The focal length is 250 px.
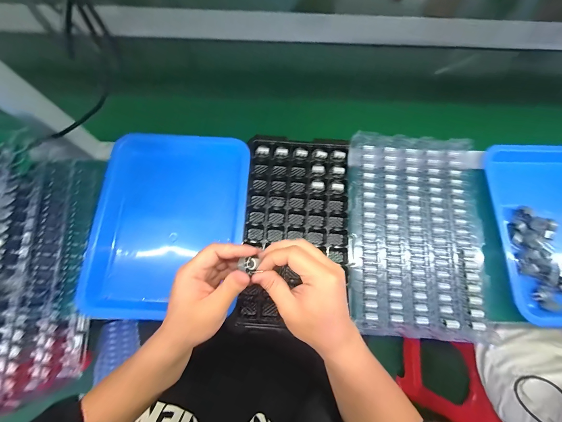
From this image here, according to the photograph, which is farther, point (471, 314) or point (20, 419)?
point (471, 314)

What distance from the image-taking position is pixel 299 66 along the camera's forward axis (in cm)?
62.9

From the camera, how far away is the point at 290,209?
46.4 cm

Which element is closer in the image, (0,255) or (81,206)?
(0,255)

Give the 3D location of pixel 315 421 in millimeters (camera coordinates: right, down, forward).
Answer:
(44, 269, 317)

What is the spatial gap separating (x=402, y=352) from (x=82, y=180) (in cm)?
126.6

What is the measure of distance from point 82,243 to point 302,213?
0.395 m

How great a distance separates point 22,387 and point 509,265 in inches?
30.48

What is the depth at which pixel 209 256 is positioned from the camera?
0.907 feet

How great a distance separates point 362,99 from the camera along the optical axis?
27.66 inches

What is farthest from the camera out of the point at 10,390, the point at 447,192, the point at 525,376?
the point at 525,376

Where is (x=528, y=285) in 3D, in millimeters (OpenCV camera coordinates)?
(453, 137, 455)

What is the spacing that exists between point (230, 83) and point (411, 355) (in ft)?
3.792

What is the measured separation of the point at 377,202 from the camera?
1.550 ft

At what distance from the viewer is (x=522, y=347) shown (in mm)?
565

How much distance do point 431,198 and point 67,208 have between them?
651 millimetres

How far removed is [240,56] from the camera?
1.803 feet

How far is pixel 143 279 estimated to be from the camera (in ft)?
1.907

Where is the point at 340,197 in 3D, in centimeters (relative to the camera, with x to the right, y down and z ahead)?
(11.1, -2.6, 46.8)

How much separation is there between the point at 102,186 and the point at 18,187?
11.1 centimetres

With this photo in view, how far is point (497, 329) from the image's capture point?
621 millimetres

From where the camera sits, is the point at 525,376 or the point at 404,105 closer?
the point at 525,376

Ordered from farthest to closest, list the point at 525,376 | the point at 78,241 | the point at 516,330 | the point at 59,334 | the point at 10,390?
the point at 516,330, the point at 525,376, the point at 78,241, the point at 59,334, the point at 10,390
